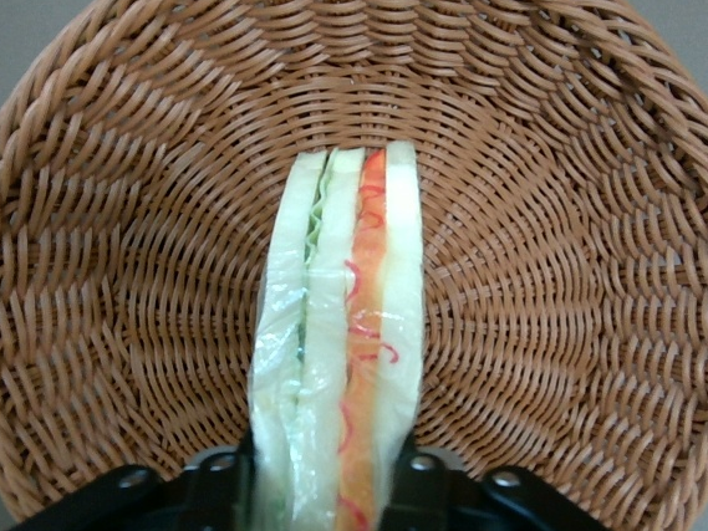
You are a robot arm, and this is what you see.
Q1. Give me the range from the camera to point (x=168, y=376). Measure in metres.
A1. 0.218

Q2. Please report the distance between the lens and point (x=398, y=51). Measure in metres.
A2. 0.195

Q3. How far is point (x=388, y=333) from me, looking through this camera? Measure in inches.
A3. 5.7

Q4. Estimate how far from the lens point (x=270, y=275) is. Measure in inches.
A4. 6.1

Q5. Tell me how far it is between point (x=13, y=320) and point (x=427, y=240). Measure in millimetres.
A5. 165

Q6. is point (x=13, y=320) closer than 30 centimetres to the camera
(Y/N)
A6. Y.

